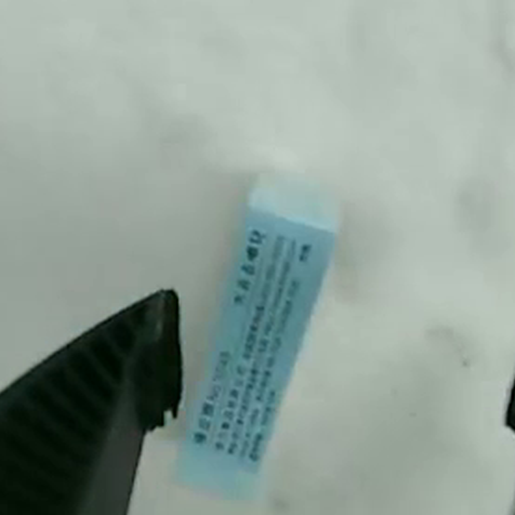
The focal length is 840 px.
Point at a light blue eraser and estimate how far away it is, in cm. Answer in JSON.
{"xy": [287, 240], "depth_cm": 14.3}
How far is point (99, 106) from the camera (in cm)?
16.3
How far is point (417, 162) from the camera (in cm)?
15.7
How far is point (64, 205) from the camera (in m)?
0.17
